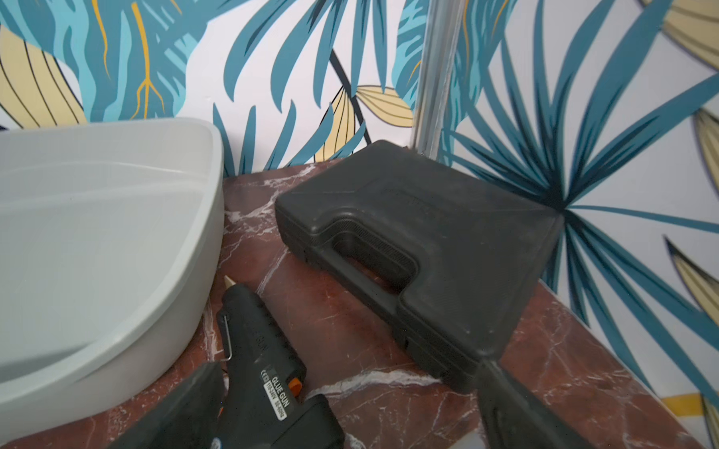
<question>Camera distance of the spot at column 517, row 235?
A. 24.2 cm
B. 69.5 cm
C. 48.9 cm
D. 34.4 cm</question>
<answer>A</answer>
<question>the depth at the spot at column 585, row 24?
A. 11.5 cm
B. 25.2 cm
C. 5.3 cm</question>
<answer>B</answer>
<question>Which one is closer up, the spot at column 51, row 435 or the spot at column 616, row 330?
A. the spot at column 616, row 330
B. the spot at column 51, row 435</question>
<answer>B</answer>
